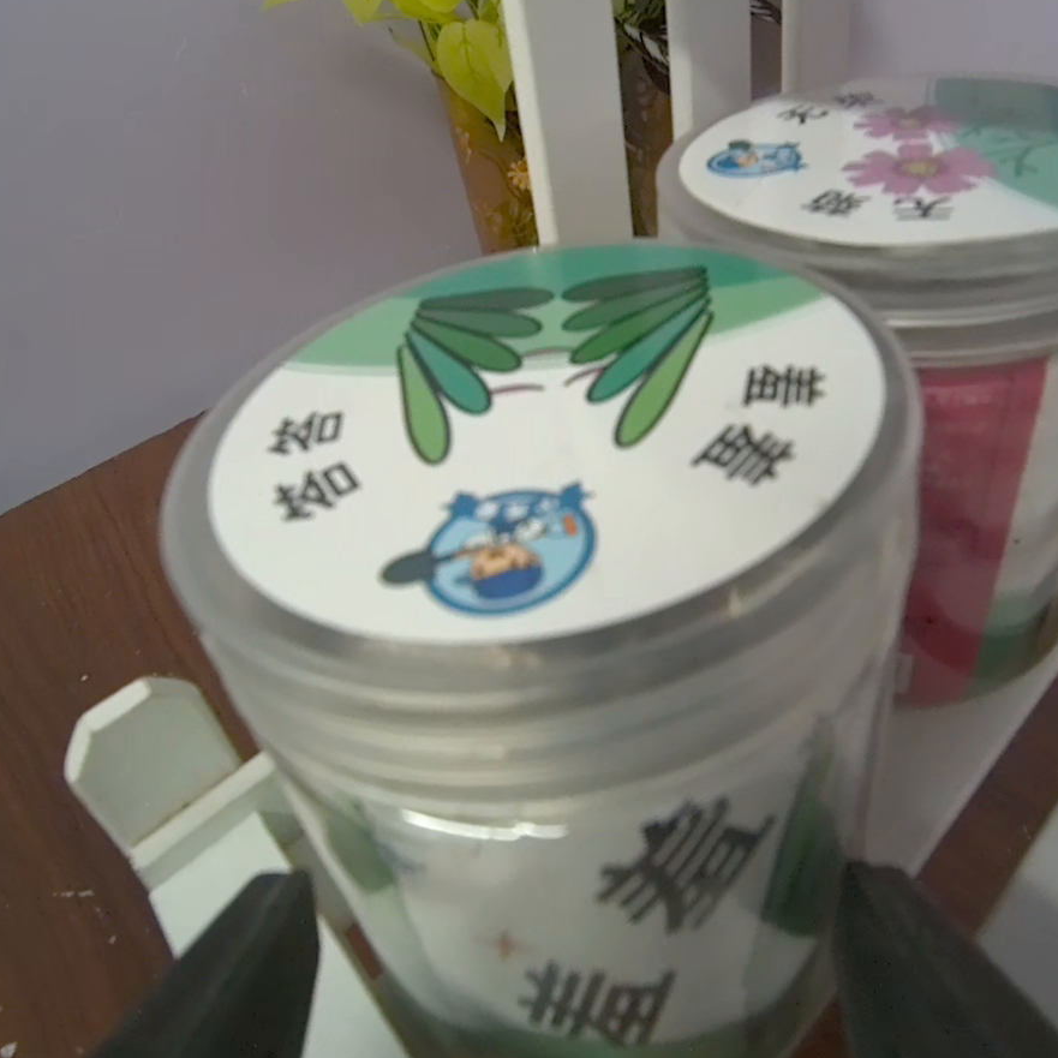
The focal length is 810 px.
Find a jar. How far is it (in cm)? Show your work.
Pixel: (544, 518)
Endpoints: (313, 834), (914, 496)
Size in pixels = √((914 - 313)² + (834 - 496)²) = 690 px
Physical size ≈ 7.4 cm
Distance from the camera = focal length · physical size / size in pixels = 810 · 7.4 / 690 = 8.7 cm
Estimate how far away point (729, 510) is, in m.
0.081
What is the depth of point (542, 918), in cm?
8.8
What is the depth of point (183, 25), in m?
0.536
